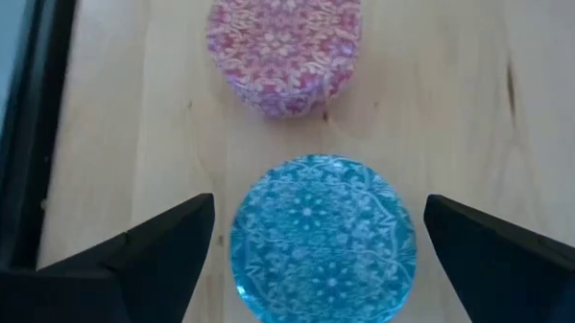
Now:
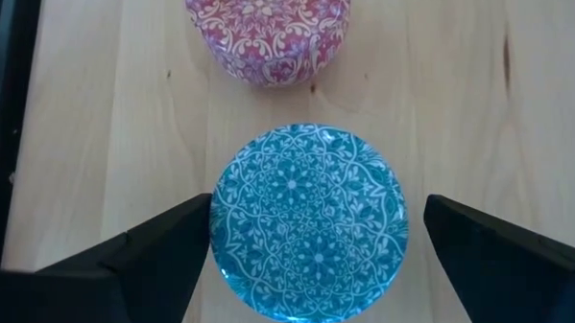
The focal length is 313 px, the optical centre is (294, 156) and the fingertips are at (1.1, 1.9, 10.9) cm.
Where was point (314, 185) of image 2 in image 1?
[328, 213]
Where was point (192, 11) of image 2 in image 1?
[214, 53]
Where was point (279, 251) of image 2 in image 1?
[295, 275]
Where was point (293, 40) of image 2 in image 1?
[307, 79]
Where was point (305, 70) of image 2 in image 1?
[318, 103]
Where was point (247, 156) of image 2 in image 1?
[266, 184]
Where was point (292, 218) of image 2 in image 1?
[307, 243]
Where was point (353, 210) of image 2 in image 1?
[365, 238]
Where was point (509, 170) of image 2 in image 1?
[516, 188]
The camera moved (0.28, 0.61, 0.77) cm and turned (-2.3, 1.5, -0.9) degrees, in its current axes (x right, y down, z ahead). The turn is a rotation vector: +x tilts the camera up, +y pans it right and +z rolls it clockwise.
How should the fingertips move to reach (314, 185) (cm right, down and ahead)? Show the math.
Same point in image 1: (328, 213)
Lens distortion: small
Without the rotation = (328, 213) rotated by (2.3, -1.5, 0.9) degrees = (319, 200)
Shift in y = 200 - 185 = 15 px
Pixels from centre = 200 - 156 = 44 px
Depth = (focal length · move down - pixels from centre · move ahead) / shift = (313 · 0.61 - 44 · 0.77) / 15 = (190.93 - 33.88) / 15 = 157.05 / 15 = 10.5 cm
Right of the camera = (x - centre x) · depth / focal length = (314 - 294) · 10.5 / 313 = 0.7 cm
Down from the camera = (y - centre y) · depth / focal length = (185 - 156) · 10.5 / 313 = 1.0 cm
Offset = (right, down, depth) - fingertips = (0.7, 1.0, 10.5) - (1.1, 1.9, 10.9) = (-0.4, -0.9, -0.4) cm
Between the fingers? yes
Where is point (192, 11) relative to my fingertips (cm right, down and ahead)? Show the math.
Same point in image 1: (214, 53)
Lens distortion: small
Without the rotation = (214, 53) rotated by (2.3, -1.5, 0.9) degrees = (206, 37)
Shift in y = 37 - 11 = 26 px
Pixels from centre = 37 - 156 = -119 px
Depth = (focal length · move down - pixels from centre · move ahead) / shift = (313 · 0.61 - (-119) · 0.77) / 26 = (190.93 - (-91.63)) / 26 = 282.56 / 26 = 10.9 cm
Right of the camera = (x - centre x) · depth / focal length = (192 - 294) · 10.9 / 313 = -3.6 cm
Down from the camera = (y - centre y) · depth / focal length = (11 - 156) · 10.9 / 313 = -5.0 cm
Offset = (right, down, depth) - fingertips = (-3.6, -5.0, 10.9) - (1.1, 1.9, 10.9) = (-4.7, -6.9, 0.0) cm
Between the fingers? no
